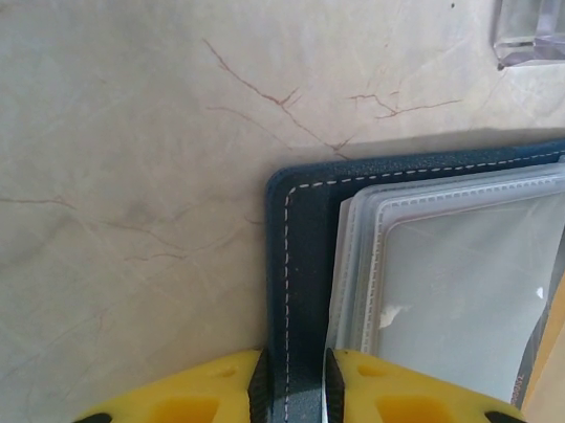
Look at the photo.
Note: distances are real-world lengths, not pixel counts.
- dist point [234, 43] to point [363, 96]: 0.026 meters.
- distance from point [364, 116] to point [105, 377]: 0.070 meters.
- camera-to-point [459, 60] distance: 0.083 meters.
- direct distance point [459, 60]–point [286, 293]: 0.059 meters.
- depth of point [363, 96]: 0.077 meters.
- point [114, 406] camera range: 0.064 meters.
- point [286, 293] distance from viewpoint: 0.080 meters.
- camera range to point [234, 43]: 0.065 meters.
